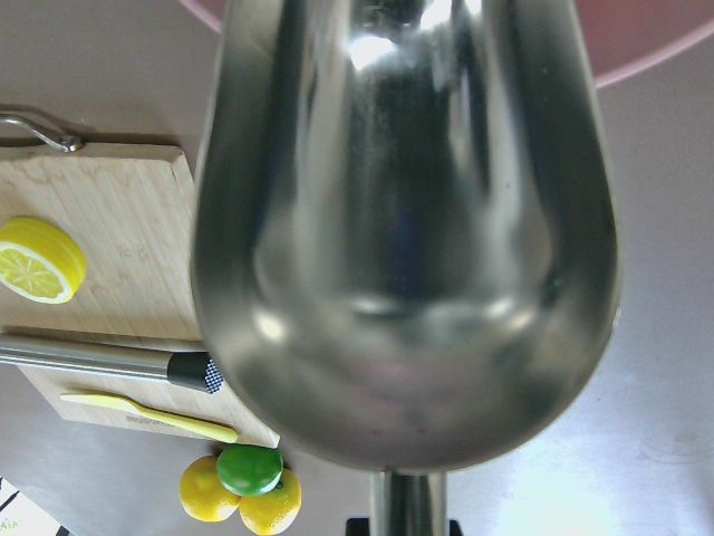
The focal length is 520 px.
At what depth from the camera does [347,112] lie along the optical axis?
0.141m

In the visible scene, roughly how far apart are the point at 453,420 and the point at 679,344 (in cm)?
28.0

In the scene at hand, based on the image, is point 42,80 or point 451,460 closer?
point 451,460

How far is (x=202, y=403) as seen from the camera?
1.526 feet

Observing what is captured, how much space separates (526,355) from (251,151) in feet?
0.300

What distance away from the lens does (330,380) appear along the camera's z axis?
5.18 inches

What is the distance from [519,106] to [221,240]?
87 mm

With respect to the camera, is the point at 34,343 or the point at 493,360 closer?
the point at 493,360

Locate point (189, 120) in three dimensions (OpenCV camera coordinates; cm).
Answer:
(-9.2, -8.0, 28.1)

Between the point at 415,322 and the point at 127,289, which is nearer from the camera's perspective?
the point at 415,322

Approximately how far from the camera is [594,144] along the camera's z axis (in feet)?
0.483

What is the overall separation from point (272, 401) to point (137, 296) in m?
0.274

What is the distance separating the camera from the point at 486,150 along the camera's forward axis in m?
0.137

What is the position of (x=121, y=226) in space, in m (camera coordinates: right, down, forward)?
(-0.149, -0.025, 0.323)

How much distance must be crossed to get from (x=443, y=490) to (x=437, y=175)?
0.260 ft

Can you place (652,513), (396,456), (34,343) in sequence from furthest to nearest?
1. (652,513)
2. (34,343)
3. (396,456)

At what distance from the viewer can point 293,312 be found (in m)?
0.137

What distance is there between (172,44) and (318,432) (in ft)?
0.695

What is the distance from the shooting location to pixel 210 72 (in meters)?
0.260

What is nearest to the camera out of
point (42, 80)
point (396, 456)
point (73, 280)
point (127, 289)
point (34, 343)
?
point (396, 456)

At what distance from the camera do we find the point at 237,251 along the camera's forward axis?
5.49 inches

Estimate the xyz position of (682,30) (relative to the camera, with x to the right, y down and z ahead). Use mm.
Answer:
(83, -61, 132)

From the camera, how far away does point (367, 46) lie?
14.1cm
